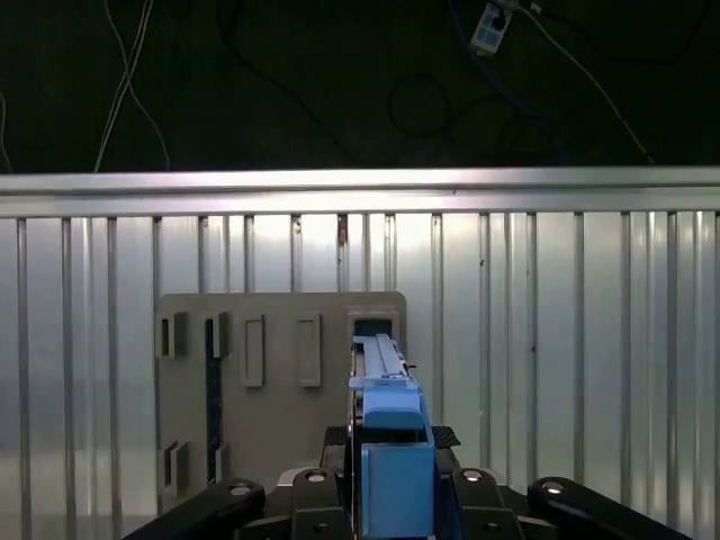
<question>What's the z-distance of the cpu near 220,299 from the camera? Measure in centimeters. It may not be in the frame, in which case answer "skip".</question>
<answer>skip</answer>
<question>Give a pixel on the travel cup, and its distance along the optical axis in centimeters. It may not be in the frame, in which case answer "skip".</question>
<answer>skip</answer>
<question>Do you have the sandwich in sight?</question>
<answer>No</answer>
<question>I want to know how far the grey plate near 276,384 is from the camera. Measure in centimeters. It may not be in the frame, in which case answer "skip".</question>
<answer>37 cm</answer>
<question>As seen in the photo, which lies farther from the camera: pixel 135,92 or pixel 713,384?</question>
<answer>Pixel 135,92</answer>
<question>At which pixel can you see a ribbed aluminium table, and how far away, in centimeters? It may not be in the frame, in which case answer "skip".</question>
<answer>585,339, 38 cm</answer>
